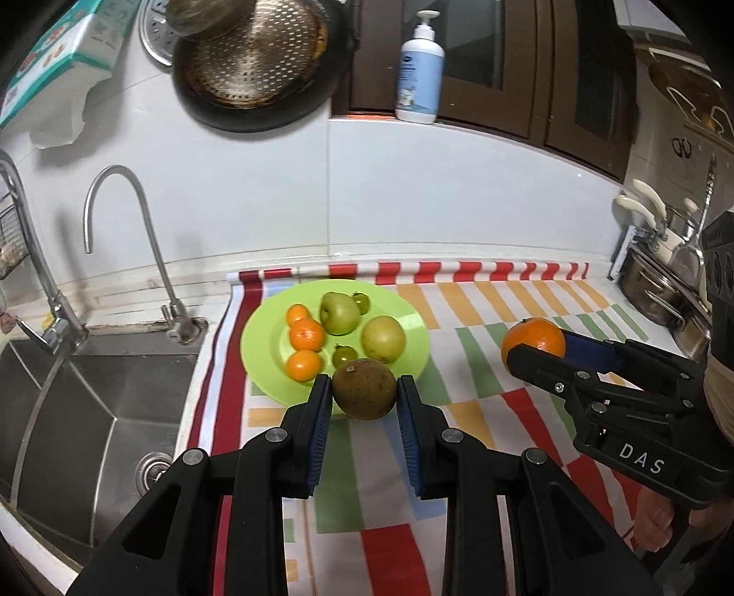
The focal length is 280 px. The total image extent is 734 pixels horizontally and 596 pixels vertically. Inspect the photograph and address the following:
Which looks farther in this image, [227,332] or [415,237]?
[415,237]

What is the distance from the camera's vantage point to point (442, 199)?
0.39 meters

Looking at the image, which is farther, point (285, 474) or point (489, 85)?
point (489, 85)

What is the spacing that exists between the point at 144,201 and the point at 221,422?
25.6cm

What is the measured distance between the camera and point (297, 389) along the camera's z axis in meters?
0.27

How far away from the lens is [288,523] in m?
0.17

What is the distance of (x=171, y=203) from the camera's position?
0.32m

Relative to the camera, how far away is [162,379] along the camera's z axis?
294mm

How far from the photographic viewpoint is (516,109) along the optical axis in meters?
0.36

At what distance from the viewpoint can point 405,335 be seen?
1.111 ft

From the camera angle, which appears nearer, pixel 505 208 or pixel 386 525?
pixel 386 525

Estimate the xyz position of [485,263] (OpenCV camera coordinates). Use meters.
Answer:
(0.208, -0.082, 0.446)

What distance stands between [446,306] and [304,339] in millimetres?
220

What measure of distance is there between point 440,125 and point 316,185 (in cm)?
20.7

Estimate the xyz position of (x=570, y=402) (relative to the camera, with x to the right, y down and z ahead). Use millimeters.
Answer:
(95, 41, 99)

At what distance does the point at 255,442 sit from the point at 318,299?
0.32 m

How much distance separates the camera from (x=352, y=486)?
0.20 meters

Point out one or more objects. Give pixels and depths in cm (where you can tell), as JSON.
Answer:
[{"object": "steel sink", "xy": [69, 413]}, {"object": "soap bottle", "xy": [420, 69]}, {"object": "green plate", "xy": [266, 349], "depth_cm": 30.9}]
